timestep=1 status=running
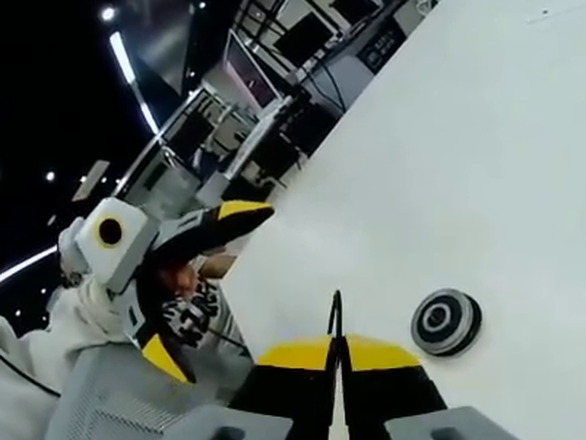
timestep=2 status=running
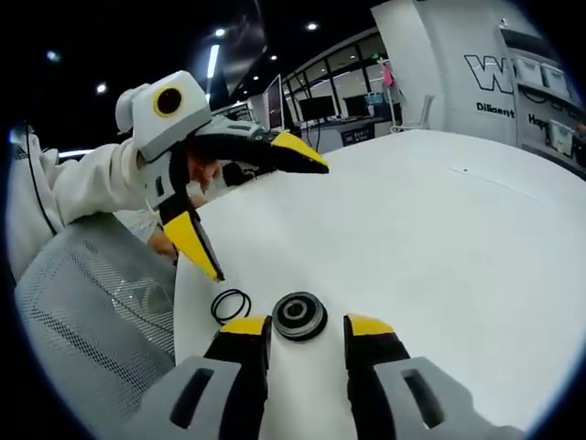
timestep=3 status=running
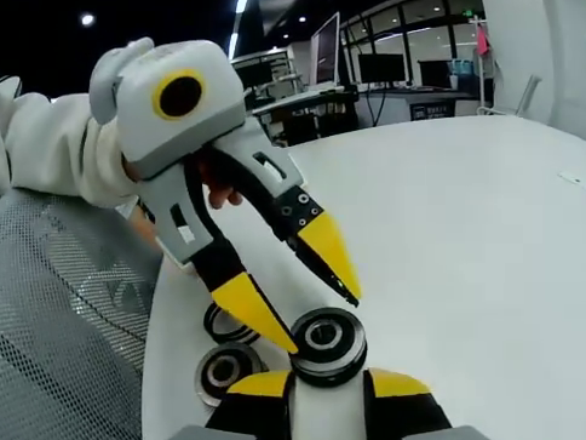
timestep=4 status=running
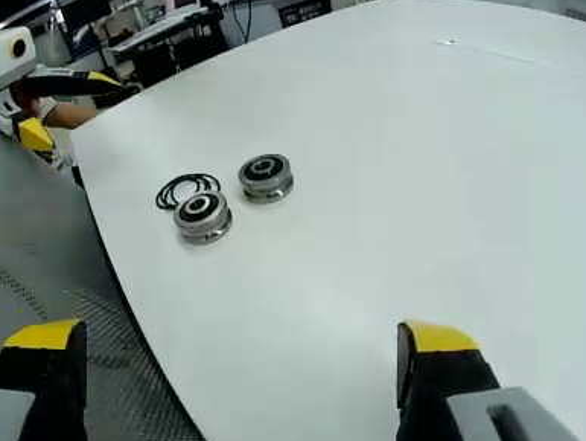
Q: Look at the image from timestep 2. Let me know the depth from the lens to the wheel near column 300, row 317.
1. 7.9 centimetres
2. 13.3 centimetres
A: 2.
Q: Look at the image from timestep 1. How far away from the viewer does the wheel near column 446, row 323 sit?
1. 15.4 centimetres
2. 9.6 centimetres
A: 1.
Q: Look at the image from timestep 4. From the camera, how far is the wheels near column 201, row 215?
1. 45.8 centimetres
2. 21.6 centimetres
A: 2.
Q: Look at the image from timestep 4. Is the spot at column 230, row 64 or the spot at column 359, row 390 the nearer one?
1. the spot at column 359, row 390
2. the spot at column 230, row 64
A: 1.
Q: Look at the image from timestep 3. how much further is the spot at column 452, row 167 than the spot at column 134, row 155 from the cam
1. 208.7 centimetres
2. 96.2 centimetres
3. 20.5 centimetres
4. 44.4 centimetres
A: 3.
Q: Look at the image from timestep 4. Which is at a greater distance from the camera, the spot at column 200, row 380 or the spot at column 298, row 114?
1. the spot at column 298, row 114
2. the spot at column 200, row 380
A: 1.
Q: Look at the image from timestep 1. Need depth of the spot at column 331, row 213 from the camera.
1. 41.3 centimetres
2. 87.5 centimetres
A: 1.
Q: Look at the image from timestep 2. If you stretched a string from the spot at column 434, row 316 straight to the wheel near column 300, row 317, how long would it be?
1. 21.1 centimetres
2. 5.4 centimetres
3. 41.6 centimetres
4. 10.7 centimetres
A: 4.
